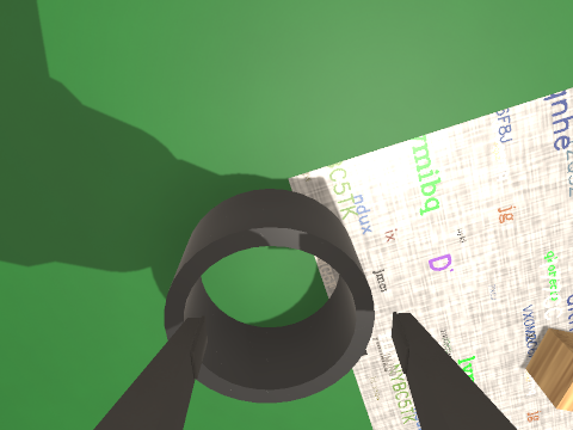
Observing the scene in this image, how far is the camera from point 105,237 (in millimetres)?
227

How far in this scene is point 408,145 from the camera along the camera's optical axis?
213 millimetres

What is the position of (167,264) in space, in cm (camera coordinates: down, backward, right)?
(2.6, -23.4, -6.3)

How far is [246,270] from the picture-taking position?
0.237 meters

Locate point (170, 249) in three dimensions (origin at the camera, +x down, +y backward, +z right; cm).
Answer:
(1.8, -23.1, -6.1)

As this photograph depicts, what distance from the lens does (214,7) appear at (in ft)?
0.617

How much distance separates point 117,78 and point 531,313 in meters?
0.258

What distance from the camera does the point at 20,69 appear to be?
195mm

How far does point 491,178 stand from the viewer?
222 mm

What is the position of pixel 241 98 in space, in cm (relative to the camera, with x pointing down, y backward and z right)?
(-5.4, -20.3, -2.1)

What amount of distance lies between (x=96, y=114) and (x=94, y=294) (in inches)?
3.85

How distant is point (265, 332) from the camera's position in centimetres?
24.7

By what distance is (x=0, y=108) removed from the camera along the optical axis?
201mm

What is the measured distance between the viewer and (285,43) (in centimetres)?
19.4

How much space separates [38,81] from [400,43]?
16.3 centimetres
